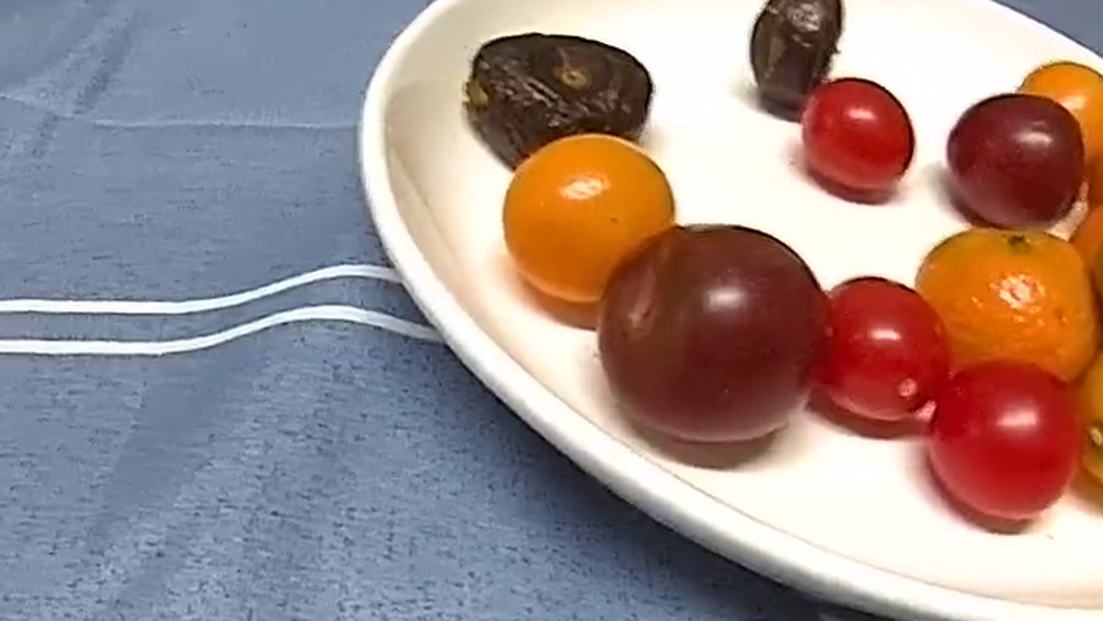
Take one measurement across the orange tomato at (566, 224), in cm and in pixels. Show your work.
Real size ≈ 3.4 cm
Edge pixels: (519, 272), (641, 148)
Apparent size = √((641 - 519)² + (272 - 148)²) = 174 px
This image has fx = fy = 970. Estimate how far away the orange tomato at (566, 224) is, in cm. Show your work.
Distance from the camera = focal length × real size / apparent size = 970 × 3.4 / 174 = 19.0 cm
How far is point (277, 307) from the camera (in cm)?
20.1
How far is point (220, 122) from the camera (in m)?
0.252
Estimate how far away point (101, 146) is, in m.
0.238
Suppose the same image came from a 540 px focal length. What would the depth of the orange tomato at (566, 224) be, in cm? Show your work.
Distance from the camera = focal length × real size / apparent size = 540 × 3.4 / 174 = 10.6 cm
